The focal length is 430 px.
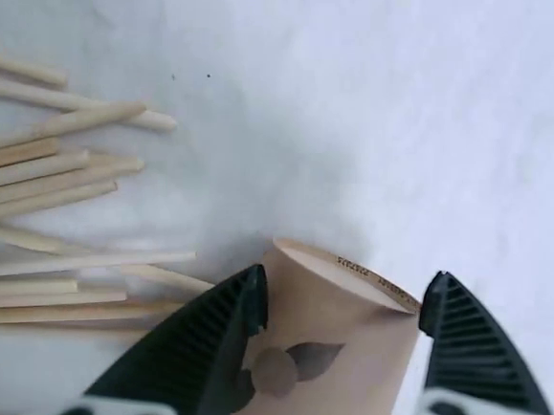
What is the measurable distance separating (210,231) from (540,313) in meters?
0.137

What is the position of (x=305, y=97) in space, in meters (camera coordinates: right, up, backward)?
(0.010, 0.039, -0.152)

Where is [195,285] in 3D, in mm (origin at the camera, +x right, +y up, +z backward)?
(-31, -30, -166)

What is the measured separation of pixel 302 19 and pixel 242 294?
9.3 centimetres

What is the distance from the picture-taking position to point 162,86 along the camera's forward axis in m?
0.151

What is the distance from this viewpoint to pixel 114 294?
0.166m

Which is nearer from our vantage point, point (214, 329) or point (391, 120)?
point (214, 329)

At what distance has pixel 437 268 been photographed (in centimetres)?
16.7

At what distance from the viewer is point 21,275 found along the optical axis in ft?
0.546

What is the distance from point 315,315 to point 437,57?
3.85 inches

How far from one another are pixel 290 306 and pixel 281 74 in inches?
3.11

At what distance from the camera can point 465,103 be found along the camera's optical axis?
15.3 centimetres

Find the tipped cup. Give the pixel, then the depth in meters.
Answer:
(327, 366), 0.120 meters

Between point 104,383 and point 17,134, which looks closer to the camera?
point 104,383

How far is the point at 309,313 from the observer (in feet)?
0.406

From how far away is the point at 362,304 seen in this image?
4.75 inches

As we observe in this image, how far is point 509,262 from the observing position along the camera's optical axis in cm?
16.7
